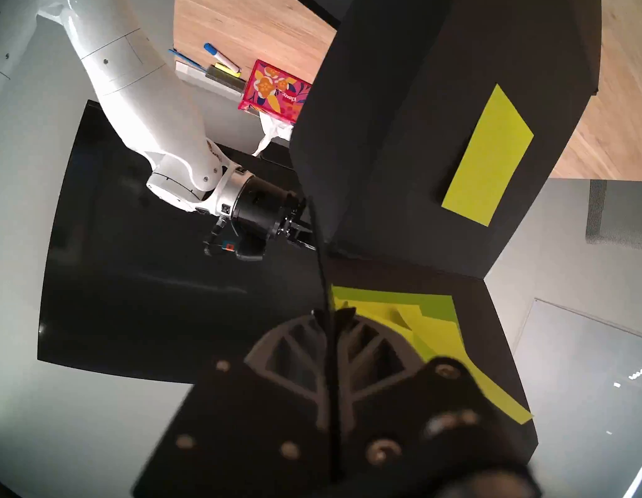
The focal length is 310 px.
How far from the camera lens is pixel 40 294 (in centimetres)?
98.9

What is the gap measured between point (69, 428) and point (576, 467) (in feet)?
10.258

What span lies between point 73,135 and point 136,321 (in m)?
0.701

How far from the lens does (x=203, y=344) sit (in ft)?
4.022

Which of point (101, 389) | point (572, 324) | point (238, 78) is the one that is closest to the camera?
point (238, 78)

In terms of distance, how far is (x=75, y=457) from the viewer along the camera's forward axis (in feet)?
3.913

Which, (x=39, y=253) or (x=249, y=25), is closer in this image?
(x=249, y=25)

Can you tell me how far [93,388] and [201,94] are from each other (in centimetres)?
131.0

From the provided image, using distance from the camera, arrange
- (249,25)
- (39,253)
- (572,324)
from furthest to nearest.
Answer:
1. (572,324)
2. (39,253)
3. (249,25)

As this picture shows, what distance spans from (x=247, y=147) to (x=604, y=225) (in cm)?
131.4

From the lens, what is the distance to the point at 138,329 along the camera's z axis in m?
1.110

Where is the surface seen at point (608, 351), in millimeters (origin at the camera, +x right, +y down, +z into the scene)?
(2019, 762, 1777)

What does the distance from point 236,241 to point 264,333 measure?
38.58 inches

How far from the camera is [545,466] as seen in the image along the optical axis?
6.355 ft

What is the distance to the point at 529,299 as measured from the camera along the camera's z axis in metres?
2.385

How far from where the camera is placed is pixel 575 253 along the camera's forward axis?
2122 millimetres

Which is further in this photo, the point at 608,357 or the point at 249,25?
the point at 608,357

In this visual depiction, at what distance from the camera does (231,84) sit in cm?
90.2

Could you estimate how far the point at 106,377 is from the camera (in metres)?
1.189

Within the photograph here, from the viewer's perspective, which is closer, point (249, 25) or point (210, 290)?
point (249, 25)

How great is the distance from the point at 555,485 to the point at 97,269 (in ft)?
10.430

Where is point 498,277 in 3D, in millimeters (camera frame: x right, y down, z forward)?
(1311, 221, 2145)

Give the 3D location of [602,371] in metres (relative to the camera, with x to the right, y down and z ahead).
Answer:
(1.980, 0.908, 1.780)
